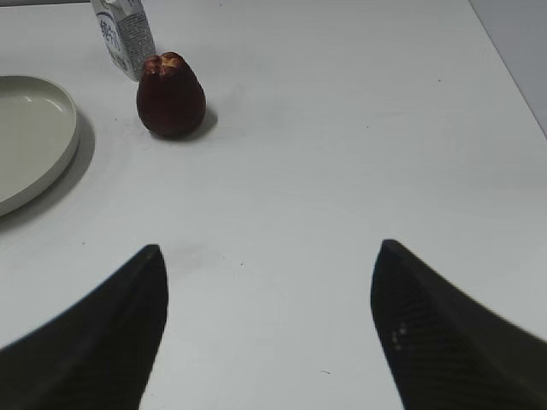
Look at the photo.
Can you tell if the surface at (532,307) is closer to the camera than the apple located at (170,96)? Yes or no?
yes

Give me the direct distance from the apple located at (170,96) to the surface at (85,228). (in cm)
about 15.6 cm

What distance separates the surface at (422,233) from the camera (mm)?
about 384 mm

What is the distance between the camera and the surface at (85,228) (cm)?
about 40.4 cm

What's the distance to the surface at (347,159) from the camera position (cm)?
about 44.7 cm

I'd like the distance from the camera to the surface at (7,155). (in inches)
about 17.7 in

